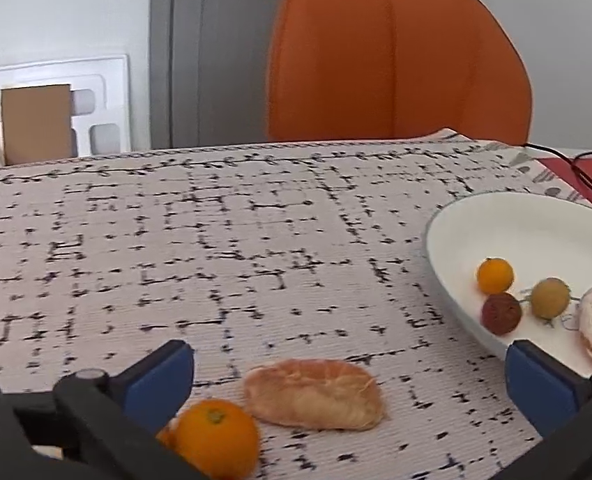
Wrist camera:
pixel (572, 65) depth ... 102.9 cm
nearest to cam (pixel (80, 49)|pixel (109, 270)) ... pixel (109, 270)
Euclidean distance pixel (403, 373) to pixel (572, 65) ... 106.1 cm
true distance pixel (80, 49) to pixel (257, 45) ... 58.3 cm
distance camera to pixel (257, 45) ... 162.1 cm
